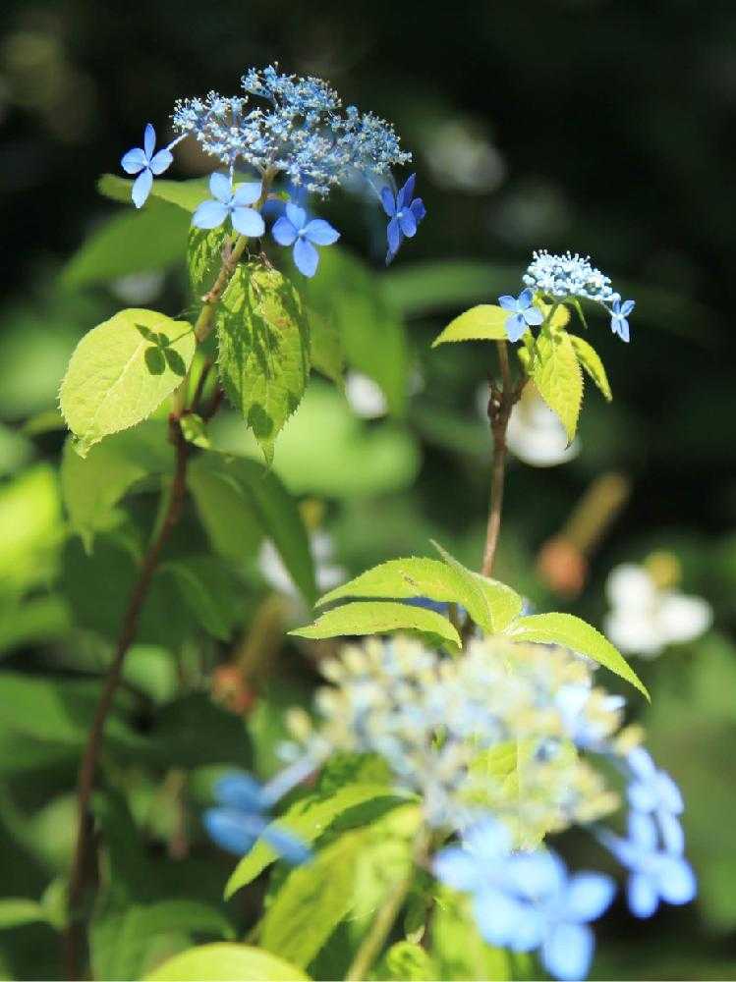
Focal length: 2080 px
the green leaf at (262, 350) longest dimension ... 52 mm.
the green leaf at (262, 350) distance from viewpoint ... 541 mm.
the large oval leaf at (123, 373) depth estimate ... 541 mm.
